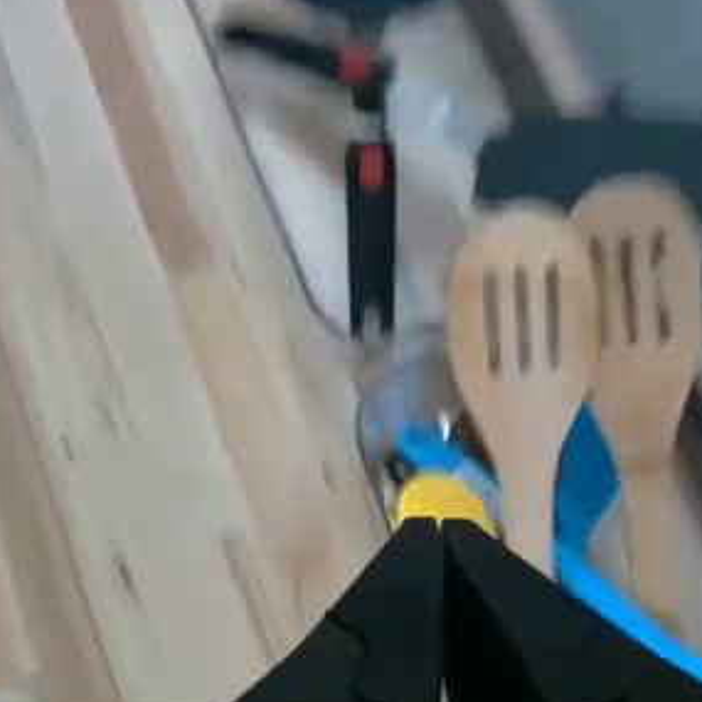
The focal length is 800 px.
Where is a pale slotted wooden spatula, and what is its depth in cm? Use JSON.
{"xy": [520, 289], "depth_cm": 31.6}
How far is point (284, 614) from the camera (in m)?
0.415
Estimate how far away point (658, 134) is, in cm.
34.7
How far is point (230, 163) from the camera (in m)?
0.464
